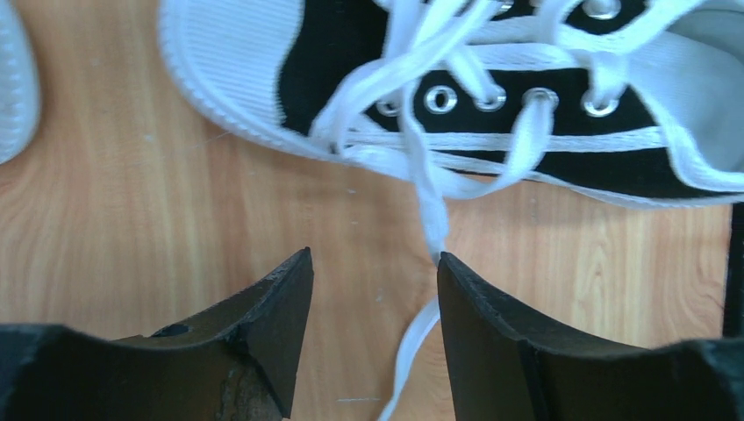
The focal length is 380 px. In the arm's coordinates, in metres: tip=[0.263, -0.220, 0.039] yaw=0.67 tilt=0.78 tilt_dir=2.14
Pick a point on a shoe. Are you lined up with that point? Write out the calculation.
Shoe: pixel (575, 105)
Spot straight below the gripper: (368, 242)
Error right in the picture ≈ 0.051 m
Error up in the picture ≈ 0.053 m
Picture right, in the arm's axes = (cos(yaw), sin(yaw)) = (cos(0.67), sin(0.67)) = (0.784, 0.621)
Picture up, in the arm's axes = (-sin(yaw), cos(yaw)) = (-0.621, 0.784)
Move = error right · picture right + error up · picture up = 0.051 · (0.784, 0.621) + 0.053 · (-0.621, 0.784) = (0.007, 0.073) m
New position = tip + move = (0.263, -0.220) + (0.007, 0.073) = (0.270, -0.147) m
Distance to move = √(0.007² + 0.073²) = 0.073 m
Lined up (within 0.02 m)? 0.073 ≥ 0.02, so no
